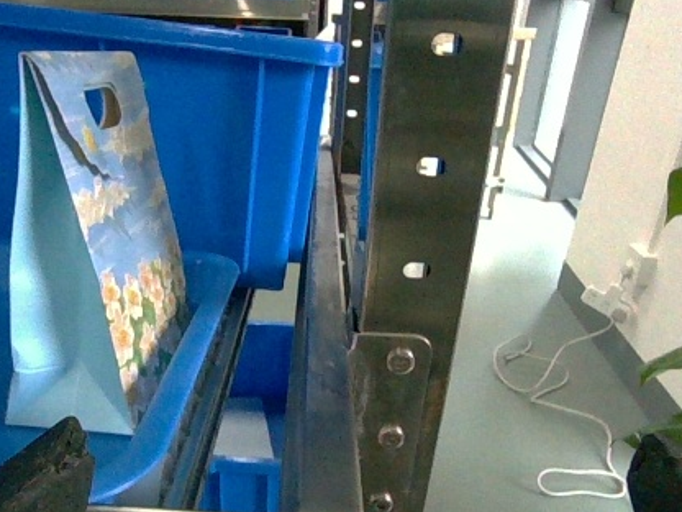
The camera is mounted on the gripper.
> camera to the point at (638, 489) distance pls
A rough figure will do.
4 inches
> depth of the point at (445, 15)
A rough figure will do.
10 inches
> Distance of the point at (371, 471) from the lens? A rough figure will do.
14 inches
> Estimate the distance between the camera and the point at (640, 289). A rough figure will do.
66 inches
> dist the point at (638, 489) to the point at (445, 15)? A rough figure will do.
8 inches
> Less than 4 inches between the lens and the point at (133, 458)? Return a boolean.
false
